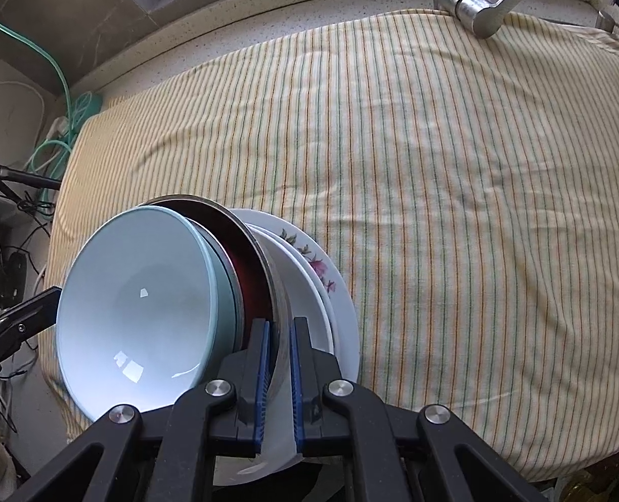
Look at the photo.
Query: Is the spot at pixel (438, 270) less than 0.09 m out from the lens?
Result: no
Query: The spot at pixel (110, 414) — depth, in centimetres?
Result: 5.8 cm or so.
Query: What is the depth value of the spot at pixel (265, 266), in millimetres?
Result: Looks like 126 mm.
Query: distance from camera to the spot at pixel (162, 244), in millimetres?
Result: It's about 132 mm away.
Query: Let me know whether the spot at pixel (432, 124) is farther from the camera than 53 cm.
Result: no
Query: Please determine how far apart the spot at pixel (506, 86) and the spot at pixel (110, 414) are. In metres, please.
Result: Best guess: 0.334 m.
